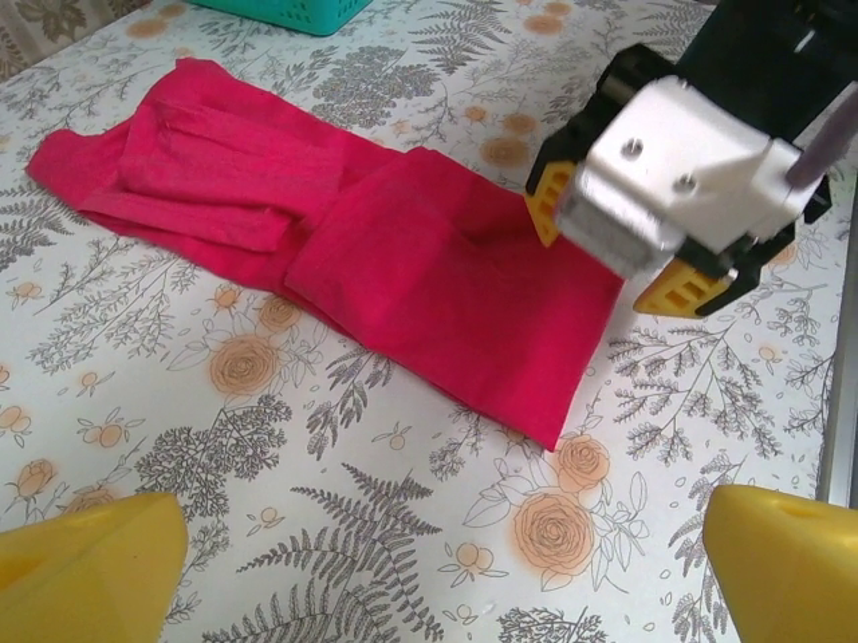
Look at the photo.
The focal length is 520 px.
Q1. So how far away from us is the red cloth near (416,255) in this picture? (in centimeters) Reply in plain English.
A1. Maybe 32.8 centimetres.

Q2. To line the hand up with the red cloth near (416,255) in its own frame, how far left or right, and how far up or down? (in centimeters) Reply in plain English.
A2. Move 1.4 centimetres left and 3.3 centimetres down.

